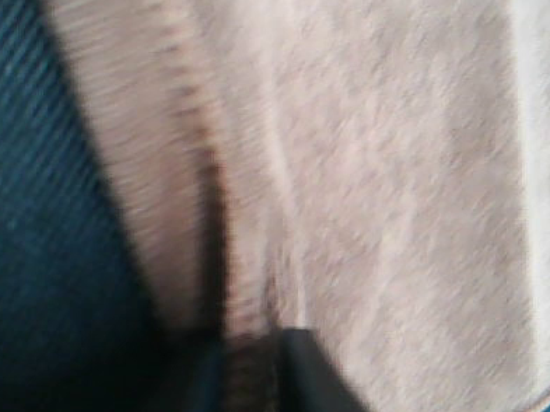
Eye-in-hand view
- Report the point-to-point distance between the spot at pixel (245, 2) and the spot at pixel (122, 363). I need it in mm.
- 64 millimetres.
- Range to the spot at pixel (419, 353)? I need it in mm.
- 169 millimetres.
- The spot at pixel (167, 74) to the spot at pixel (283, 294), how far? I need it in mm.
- 47 millimetres.
